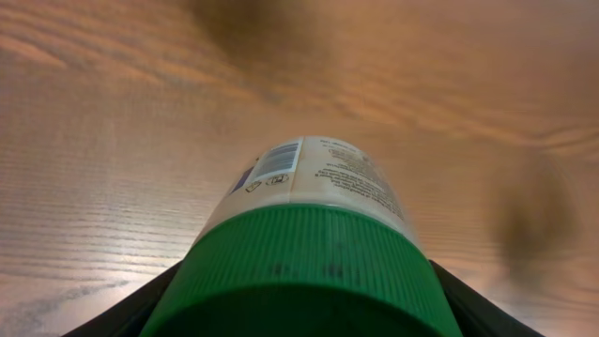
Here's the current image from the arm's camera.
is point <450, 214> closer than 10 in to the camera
No.

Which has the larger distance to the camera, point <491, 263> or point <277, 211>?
Given point <491, 263> and point <277, 211>, the farther one from the lens is point <491, 263>.

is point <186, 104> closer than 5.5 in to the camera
No.

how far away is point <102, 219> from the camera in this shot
The depth of point <102, 219> is 10.5 in.

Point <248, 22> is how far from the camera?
The camera sees point <248, 22> at a depth of 11.5 in.

